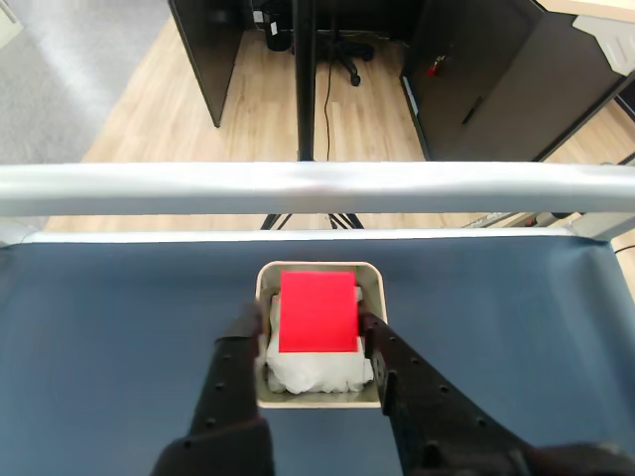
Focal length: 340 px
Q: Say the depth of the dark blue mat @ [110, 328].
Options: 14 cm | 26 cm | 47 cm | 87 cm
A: 26 cm
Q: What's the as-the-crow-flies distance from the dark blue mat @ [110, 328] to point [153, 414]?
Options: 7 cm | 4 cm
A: 7 cm
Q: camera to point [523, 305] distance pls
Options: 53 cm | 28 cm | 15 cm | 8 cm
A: 28 cm
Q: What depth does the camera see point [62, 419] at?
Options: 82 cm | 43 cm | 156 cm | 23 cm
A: 23 cm
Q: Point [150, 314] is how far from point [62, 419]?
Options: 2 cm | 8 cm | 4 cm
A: 8 cm
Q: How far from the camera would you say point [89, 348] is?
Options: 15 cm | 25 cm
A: 25 cm
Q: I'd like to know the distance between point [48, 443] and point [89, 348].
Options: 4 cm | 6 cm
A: 6 cm
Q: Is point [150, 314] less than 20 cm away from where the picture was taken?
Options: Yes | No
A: No
